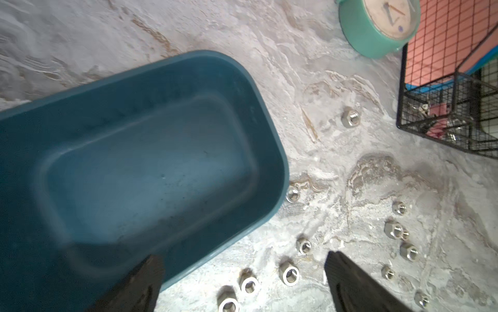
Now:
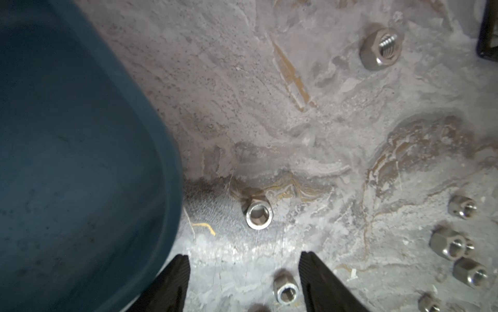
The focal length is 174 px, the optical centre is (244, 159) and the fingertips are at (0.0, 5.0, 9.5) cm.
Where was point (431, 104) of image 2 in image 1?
[377, 148]
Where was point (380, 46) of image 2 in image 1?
[350, 117]
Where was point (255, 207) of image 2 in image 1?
[291, 191]
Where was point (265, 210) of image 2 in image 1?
[296, 192]
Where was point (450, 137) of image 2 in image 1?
[388, 167]
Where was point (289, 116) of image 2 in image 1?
[307, 144]
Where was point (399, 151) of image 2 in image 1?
[363, 171]
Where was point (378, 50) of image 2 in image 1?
[350, 118]
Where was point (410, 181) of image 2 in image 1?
[370, 189]
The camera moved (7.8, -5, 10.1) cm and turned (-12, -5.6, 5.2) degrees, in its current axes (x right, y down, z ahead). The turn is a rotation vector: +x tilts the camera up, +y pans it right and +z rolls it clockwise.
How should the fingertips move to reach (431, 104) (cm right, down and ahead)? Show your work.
Same point in image 1: (377, 148)
Lens distortion: small
Without the rotation = (377, 148) rotated by (12, 5.6, -5.2) degrees = (410, 93)
Parallax in x = 410 - 431 = -21 px
Pixels from centre = 410 - 244 = 166 px
Depth = (focal length × move right - pixels from centre × move ahead) / parallax = (174 × 7.8 - 166 × 10.1) / (-21) = (1357.2 - 1676.6) / (-21) = -319.4 / (-21) = 15.2 cm
Right of the camera ≈ 16.4 cm
Down from the camera ≈ -4.5 cm
Offset = (right, down, depth) - fingertips = (16.4, -4.5, 15.2) - (0.0, 5.0, 9.5) = (16.4, -9.5, 5.7) cm
Between the fingers? no
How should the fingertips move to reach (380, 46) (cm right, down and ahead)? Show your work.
Same point in image 1: (350, 117)
Lens distortion: small, but non-square pixels can throw off triangulation
Depth by eye ≈ 13.0 cm
Right of the camera ≈ 10.2 cm
Down from the camera ≈ -7.9 cm
Offset = (right, down, depth) - fingertips = (10.2, -7.9, 13.0) - (0.0, 5.0, 9.5) = (10.2, -12.9, 3.5) cm
Between the fingers? no
